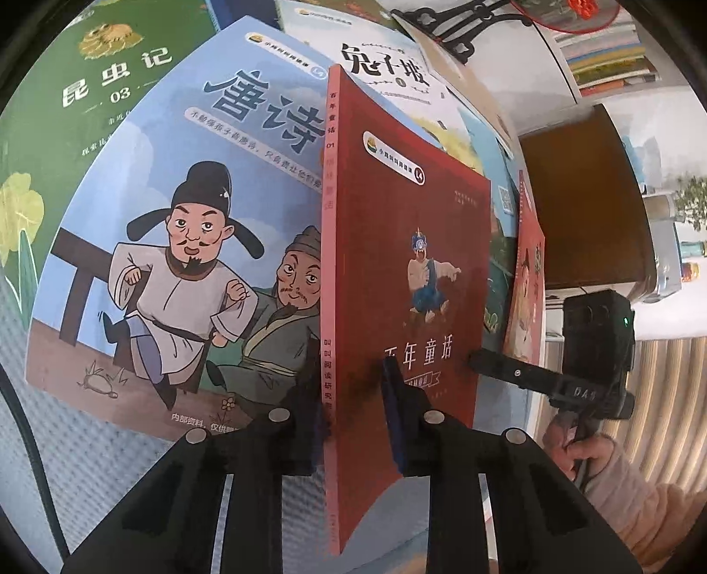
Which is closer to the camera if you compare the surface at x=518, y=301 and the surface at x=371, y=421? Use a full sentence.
Depth-wise, of the surface at x=518, y=301 and the surface at x=371, y=421, the nearer is the surface at x=371, y=421.
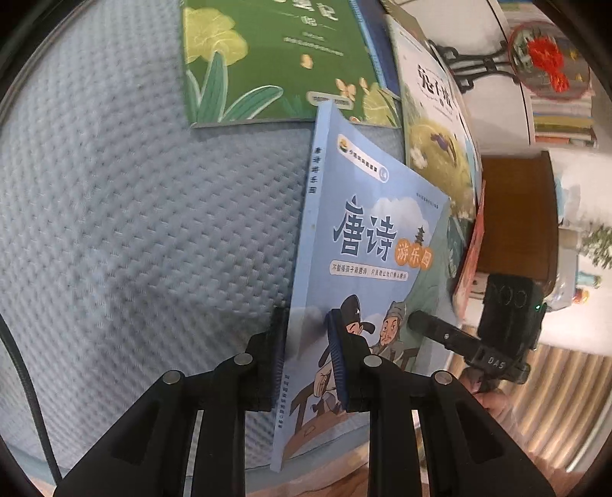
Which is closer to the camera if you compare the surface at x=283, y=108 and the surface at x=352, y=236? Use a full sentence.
Depth-wise, of the surface at x=283, y=108 and the surface at x=352, y=236, the nearer is the surface at x=283, y=108.
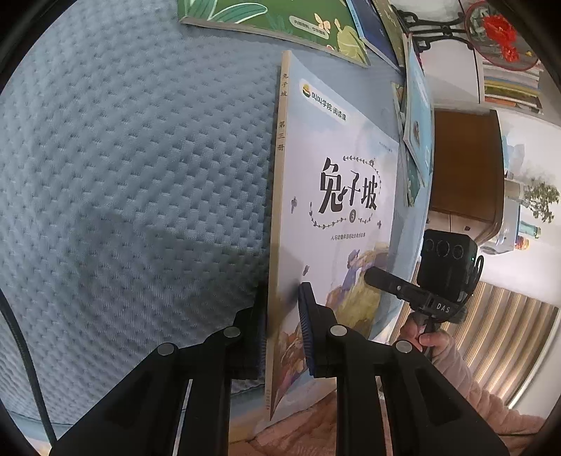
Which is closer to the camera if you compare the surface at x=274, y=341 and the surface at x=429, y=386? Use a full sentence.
Depth-wise, of the surface at x=274, y=341 and the surface at x=429, y=386, the nearer is the surface at x=429, y=386.
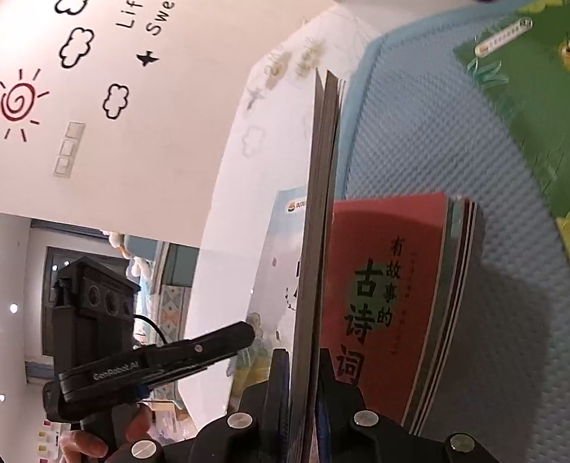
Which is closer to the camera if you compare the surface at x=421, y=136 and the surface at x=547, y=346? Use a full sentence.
Depth-wise, of the surface at x=421, y=136 and the surface at x=547, y=346, the nearer is the surface at x=547, y=346.
